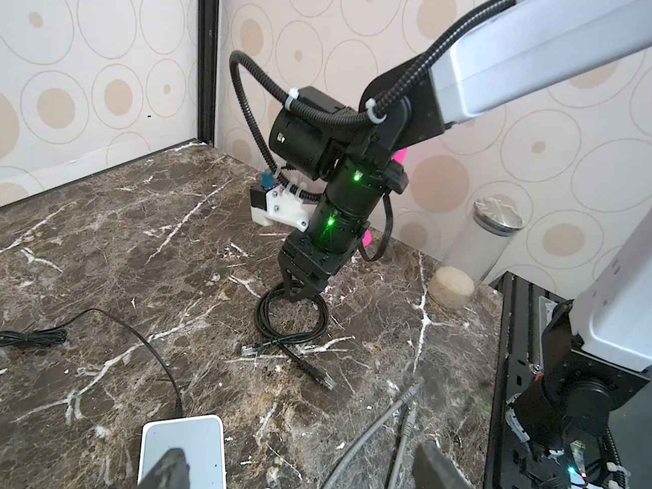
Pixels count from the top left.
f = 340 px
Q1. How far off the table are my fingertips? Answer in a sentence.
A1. The drop is 0.242 metres.

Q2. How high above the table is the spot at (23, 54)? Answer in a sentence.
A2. Its height is 0.167 metres.

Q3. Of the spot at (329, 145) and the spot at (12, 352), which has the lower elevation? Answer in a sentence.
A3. It's the spot at (12, 352).

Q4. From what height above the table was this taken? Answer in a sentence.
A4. The camera is at 0.341 metres.

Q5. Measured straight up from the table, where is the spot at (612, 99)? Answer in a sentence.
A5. It's 0.284 metres up.

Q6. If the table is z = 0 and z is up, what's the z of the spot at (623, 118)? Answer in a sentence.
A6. Its height is 0.268 metres.

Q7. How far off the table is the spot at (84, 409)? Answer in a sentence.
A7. It's 0.000 metres up.

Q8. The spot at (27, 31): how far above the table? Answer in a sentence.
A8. Its height is 0.193 metres.

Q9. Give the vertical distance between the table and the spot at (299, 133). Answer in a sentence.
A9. Its height is 0.216 metres.

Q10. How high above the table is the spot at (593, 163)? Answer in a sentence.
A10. It's 0.207 metres up.

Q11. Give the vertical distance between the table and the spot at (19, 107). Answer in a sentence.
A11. Its height is 0.105 metres.

